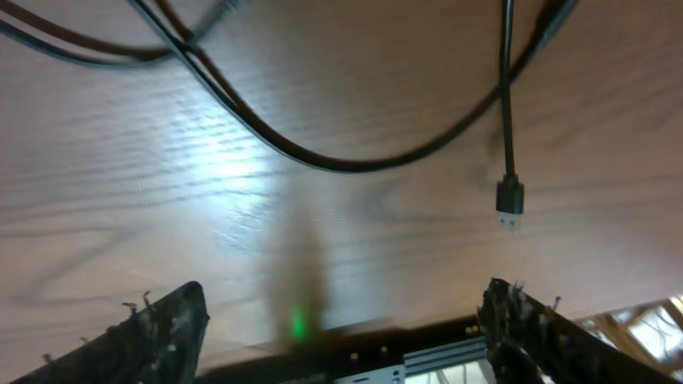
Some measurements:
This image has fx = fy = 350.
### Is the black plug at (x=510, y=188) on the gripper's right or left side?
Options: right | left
right

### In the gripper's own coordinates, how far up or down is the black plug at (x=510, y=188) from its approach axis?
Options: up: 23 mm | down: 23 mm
down: 23 mm

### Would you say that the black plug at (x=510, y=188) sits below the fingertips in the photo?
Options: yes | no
no

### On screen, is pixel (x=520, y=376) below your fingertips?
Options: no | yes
yes

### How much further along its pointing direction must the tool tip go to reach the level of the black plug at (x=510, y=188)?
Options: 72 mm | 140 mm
140 mm

